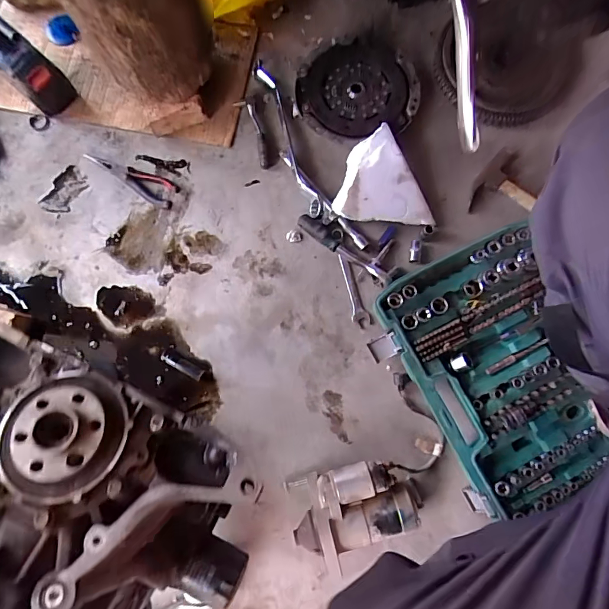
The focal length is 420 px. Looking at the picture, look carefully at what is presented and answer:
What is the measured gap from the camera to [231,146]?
85.4 cm

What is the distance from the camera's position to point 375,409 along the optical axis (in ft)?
2.372

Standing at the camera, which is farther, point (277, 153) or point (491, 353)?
point (277, 153)

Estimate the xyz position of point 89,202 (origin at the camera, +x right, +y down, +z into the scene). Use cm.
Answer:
(-40.9, -19.4, 79.8)

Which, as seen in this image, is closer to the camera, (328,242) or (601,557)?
(601,557)

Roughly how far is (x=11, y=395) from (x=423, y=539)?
0.630 meters

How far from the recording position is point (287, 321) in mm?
753

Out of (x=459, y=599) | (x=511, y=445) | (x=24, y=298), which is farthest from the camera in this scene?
(x=24, y=298)

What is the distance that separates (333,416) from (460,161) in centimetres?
55.2

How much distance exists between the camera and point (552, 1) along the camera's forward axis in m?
0.319

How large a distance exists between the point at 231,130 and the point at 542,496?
851 mm

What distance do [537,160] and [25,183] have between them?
3.204ft

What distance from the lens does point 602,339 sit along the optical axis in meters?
0.430

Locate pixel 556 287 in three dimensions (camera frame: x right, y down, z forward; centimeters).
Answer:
(26.9, -1.8, 44.8)

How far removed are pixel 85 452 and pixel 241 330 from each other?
0.438m

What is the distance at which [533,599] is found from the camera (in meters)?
0.328

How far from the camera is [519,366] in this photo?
0.703 m

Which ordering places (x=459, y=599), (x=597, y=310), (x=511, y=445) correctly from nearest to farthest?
(x=459, y=599), (x=597, y=310), (x=511, y=445)

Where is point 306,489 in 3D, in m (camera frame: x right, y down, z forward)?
(0.003, 0.303, 0.686)

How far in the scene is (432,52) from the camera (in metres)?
0.846

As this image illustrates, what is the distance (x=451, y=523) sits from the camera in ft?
2.273

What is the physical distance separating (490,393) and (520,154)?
0.465m

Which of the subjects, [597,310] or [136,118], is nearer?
[597,310]
